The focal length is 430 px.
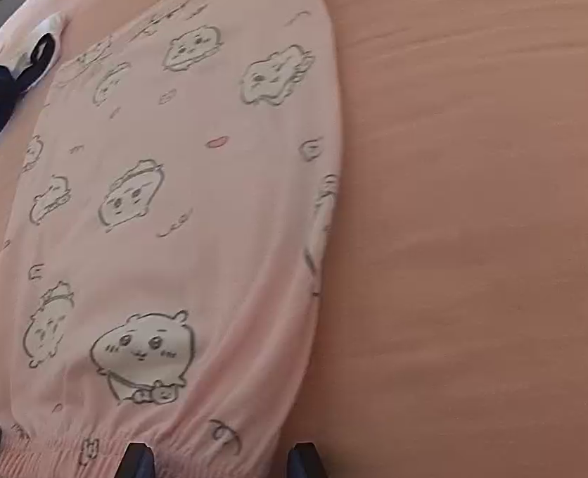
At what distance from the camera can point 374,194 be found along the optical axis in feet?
0.427

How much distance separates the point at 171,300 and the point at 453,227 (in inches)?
3.79

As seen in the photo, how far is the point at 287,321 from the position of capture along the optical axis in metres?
0.119

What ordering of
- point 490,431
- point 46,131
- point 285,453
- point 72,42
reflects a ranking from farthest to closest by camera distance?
point 72,42 > point 46,131 > point 285,453 > point 490,431

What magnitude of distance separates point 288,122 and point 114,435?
0.130 metres

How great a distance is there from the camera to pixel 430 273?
0.110 m

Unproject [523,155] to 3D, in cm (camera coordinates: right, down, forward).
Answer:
(6.5, -2.7, 11.0)

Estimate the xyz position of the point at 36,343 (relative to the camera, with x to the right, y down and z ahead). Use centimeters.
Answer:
(-12.3, 4.6, 17.7)

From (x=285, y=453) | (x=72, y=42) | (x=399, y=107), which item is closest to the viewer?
(x=285, y=453)

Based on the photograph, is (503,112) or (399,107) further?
(399,107)

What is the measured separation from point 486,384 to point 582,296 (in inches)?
1.29

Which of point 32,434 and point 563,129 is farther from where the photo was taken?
point 32,434

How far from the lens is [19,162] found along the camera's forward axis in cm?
31.8

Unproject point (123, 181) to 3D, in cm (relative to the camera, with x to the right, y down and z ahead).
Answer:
(-8.1, -3.1, 20.0)

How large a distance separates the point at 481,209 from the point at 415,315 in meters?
0.034

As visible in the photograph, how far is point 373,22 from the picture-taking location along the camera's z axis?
16.8 centimetres

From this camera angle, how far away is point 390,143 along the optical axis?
0.448 ft

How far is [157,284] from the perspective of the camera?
6.08 inches

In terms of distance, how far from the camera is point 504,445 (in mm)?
82

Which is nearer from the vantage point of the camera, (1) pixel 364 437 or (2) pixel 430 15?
(1) pixel 364 437

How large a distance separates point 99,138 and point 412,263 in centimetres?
20.3

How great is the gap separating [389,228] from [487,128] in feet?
0.146

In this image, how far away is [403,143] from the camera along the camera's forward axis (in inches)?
5.27
